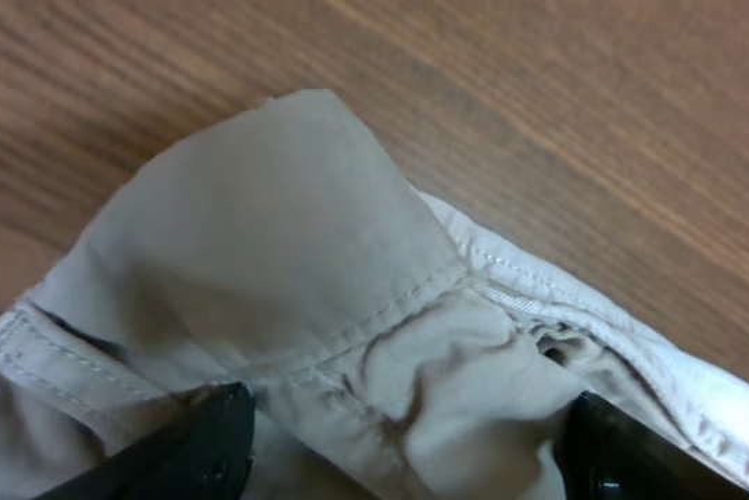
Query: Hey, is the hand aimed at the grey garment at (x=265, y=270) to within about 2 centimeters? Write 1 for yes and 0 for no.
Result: 0
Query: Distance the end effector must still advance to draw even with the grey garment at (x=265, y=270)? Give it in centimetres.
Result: I'd say 1.9 centimeters.
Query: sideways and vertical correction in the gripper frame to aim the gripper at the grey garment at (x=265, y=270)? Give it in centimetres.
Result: Go 3.3 centimeters to the left and 2.3 centimeters up.
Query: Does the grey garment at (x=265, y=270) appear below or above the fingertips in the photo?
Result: In the photo, the grey garment at (x=265, y=270) is above the fingertips.
